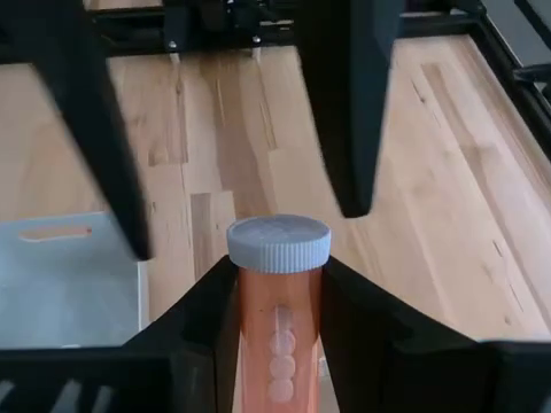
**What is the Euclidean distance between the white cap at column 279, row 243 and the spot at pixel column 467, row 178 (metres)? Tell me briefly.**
Straight line: 0.395 m.

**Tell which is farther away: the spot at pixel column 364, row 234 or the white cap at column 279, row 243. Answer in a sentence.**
That would be the spot at pixel column 364, row 234.

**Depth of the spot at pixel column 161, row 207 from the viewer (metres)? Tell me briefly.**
Depth: 0.371 m.

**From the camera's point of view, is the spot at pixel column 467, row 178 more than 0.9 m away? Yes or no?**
No.

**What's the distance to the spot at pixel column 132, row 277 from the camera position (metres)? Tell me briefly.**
0.330 m from the camera.

